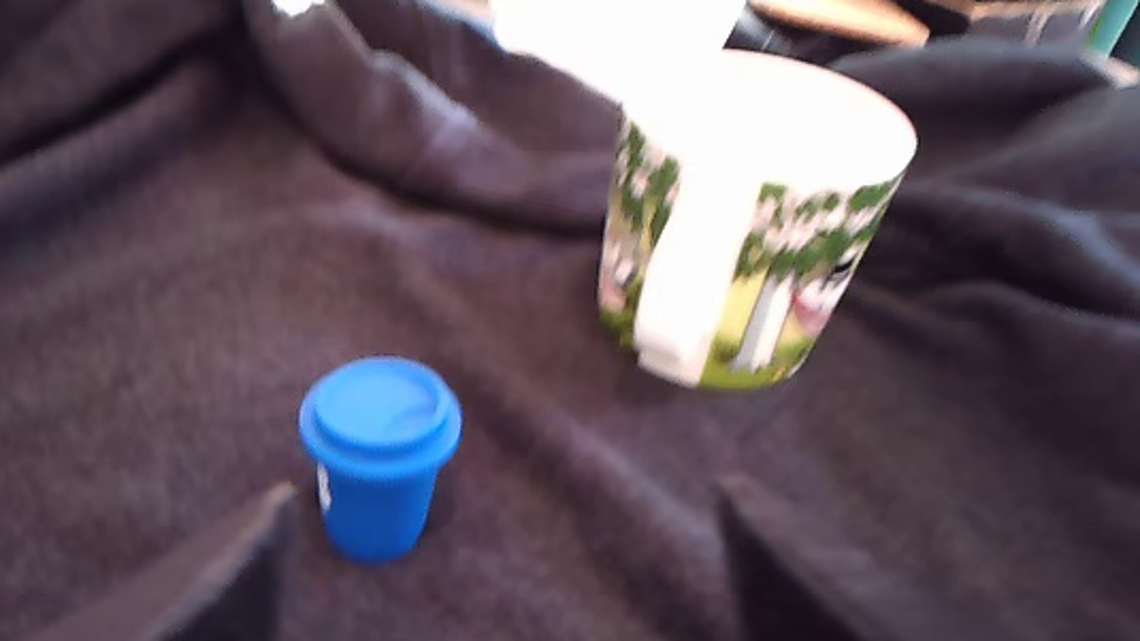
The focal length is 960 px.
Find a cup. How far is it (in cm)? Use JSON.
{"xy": [746, 235], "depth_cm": 25.5}
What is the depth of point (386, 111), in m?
0.368
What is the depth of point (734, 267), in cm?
26.0
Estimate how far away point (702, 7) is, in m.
0.408
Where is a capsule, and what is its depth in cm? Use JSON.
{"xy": [378, 454], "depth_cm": 20.0}
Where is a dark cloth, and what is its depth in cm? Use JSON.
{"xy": [33, 414], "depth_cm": 25.0}
